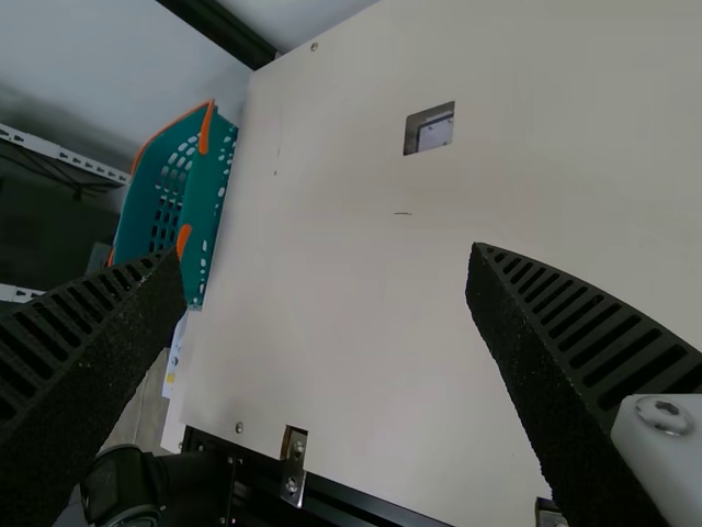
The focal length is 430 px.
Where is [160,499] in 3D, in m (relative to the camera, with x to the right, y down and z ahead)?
(-0.215, 0.265, 0.479)

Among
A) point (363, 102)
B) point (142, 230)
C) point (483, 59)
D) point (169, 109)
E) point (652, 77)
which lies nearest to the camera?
point (652, 77)

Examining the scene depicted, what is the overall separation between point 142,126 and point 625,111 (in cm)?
115.4

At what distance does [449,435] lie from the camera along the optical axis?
0.373 m

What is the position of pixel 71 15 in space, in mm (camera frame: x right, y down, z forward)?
(-509, -449, 775)

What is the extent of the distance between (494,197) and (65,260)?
50.21 inches

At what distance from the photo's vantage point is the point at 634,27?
13.89 inches

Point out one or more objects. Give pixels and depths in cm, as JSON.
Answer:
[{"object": "perforated strip", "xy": [67, 154], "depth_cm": 111.4}]

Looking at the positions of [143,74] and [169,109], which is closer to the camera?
[143,74]

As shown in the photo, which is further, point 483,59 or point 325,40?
point 325,40

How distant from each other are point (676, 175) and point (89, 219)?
143.1 cm

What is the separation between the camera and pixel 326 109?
0.605 metres

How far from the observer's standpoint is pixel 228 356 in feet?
2.017

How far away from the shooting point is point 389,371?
16.87 inches

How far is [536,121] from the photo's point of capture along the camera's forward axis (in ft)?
1.281

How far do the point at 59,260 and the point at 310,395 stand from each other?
1.093 metres

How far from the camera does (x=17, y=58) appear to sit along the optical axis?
921mm

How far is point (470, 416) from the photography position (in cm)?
36.5
